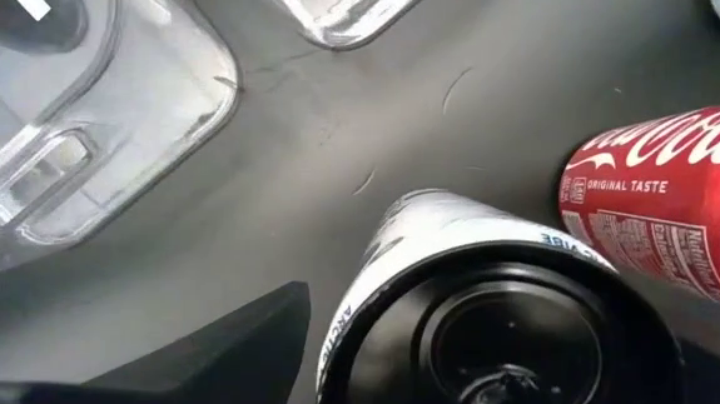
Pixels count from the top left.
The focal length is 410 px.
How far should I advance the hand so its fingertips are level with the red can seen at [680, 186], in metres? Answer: 0.018 m
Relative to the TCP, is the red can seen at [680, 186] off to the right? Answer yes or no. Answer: yes
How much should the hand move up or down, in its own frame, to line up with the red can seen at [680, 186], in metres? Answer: 0.027 m up
